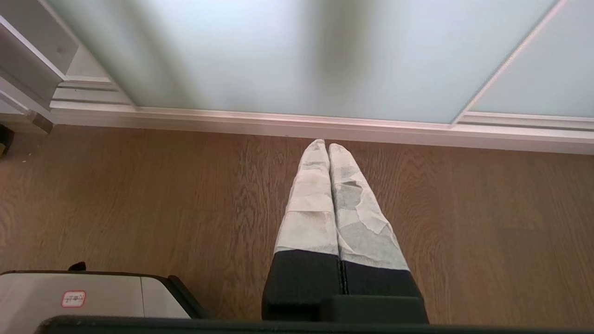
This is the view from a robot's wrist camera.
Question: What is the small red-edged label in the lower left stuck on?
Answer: It is on a whitish object with dark edges.

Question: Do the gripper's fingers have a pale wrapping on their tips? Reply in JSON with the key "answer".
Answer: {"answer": "yes"}

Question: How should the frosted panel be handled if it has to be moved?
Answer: Move it slowly and gently, without knocking it, in case it is made of glass.

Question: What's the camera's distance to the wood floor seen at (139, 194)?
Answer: About 76.7 cm.

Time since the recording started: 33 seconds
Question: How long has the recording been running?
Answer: 33 seconds

